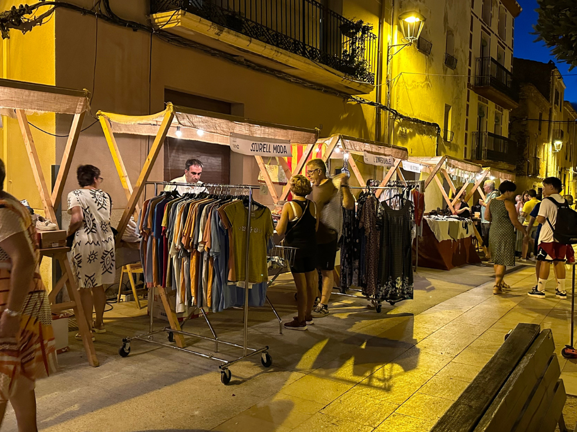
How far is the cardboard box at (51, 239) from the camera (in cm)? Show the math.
Edge pixels: (37, 238), (66, 237)
True size ≈ 23.4 cm
Size in pixels = √((66 − 37)² + (238 − 237)²) = 29 px
Focal length ≈ 520 px
Distance from the camera = focal length × true size ÷ size in pixels = 520 × 23.4 ÷ 29 = 419.6 cm
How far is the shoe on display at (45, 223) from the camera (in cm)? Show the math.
Edge pixels: (36, 220), (57, 230)
True size ≈ 19.9 cm
Size in pixels = √((57 − 36)² + (230 − 220)²) = 23 px
Distance from the camera = focal length × true size ÷ size in pixels = 520 × 19.9 ÷ 23 = 449.9 cm
